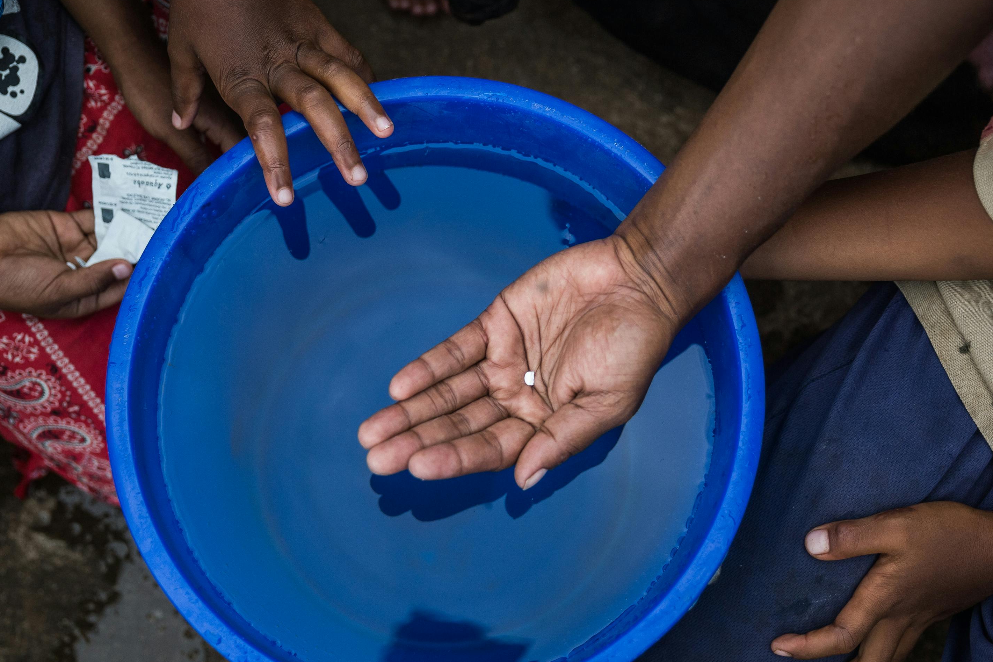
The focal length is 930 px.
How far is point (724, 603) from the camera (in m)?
0.594
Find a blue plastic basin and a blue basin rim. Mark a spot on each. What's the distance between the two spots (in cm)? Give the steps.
Blue plastic basin: pixel (326, 356), depth: about 64.3 cm
Blue basin rim: pixel (150, 474), depth: about 54.9 cm
Difference across the image: about 11.3 cm
Depth difference = 64.3 - 54.9 = 9.4 cm
Straight-line distance = sqrt(difference across the image^2 + depth difference^2) = sqrt(11.3^2 + 9.4^2) = 14.7 cm
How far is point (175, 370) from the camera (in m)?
0.590
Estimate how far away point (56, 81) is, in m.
0.622
